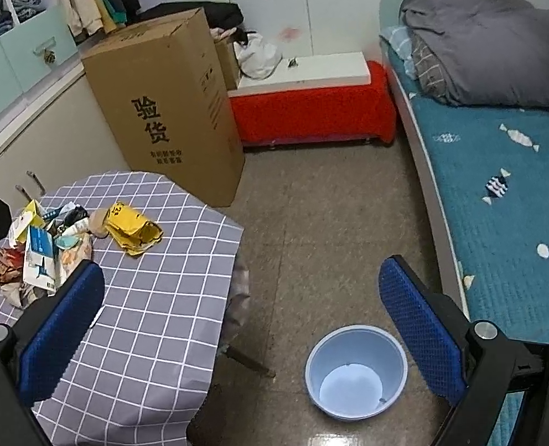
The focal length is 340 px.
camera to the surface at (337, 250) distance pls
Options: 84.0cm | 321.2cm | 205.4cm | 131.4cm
131.4cm

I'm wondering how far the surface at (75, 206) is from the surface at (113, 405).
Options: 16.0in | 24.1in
16.0in

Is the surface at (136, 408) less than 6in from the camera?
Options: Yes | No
No

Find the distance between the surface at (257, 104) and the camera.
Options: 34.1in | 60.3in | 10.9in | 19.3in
60.3in

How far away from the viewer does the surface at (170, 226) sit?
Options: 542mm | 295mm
542mm

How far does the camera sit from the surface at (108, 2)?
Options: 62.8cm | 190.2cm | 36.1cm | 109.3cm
109.3cm

